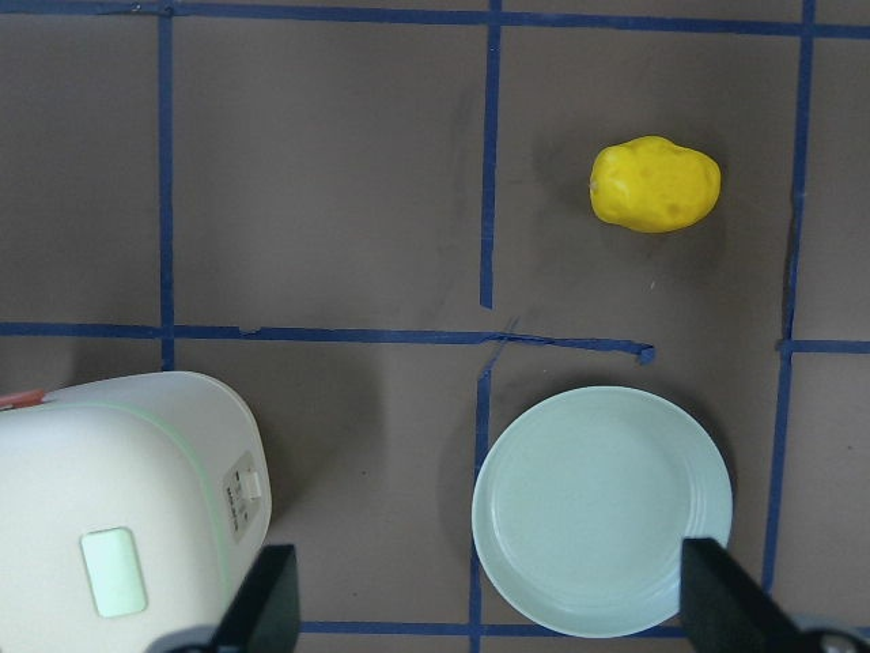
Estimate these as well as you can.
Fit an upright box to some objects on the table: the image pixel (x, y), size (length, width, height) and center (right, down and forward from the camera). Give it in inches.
1. yellow object: [645, 184], [3.4, 2.4, 2.2], [6.0, -3.9, 17.8] in

